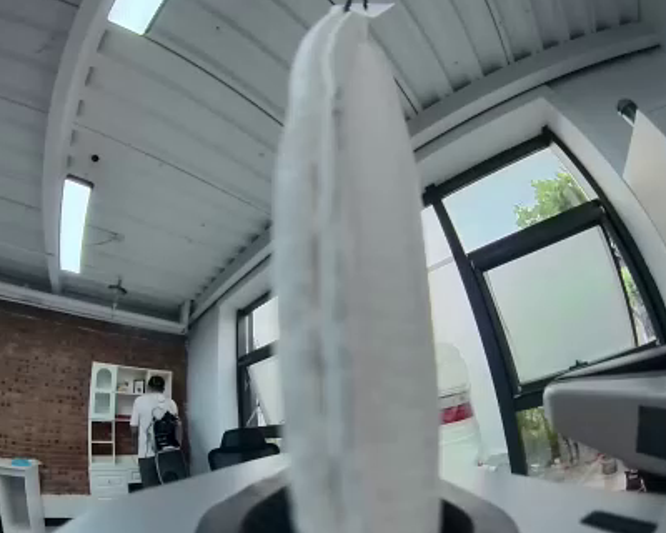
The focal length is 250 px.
Tell me how far into the scene the point at (248, 144) sits, measured from the camera. In meters, please.

1.68 m.

Compute the norm of the vector from the point at (528, 272) to the point at (225, 400). In meters, please.

3.00 m.

Based on this photo, what's the distance between the point at (147, 222) and the point at (217, 282)? In meters, please.

1.09 m.

Between the point at (528, 272) and the point at (147, 222), which is further from where the shot was taken?

The point at (147, 222).

Is the point at (225, 400) or is the point at (217, 282) the farther one from the camera?

The point at (217, 282).

Need the closer of the point at (432, 189) and the point at (168, 268) to the camera.

The point at (432, 189).

I need the actual distance from the point at (168, 268) to the point at (432, 189), not the on-screen one. In meters, please.

2.80 m.

